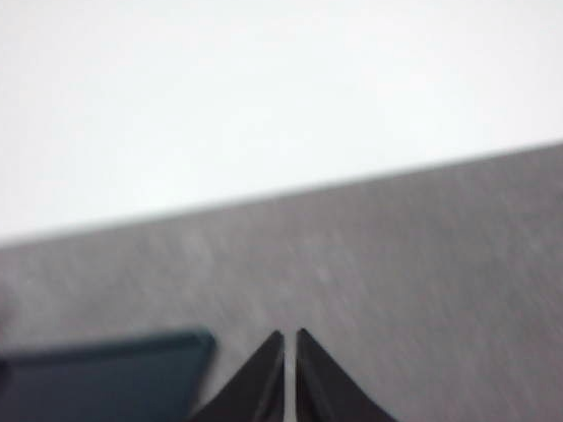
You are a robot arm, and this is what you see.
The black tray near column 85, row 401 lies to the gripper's left.
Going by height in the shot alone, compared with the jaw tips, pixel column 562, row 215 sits higher.
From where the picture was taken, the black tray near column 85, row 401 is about 15.0 inches away.
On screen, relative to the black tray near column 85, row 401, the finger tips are higher.
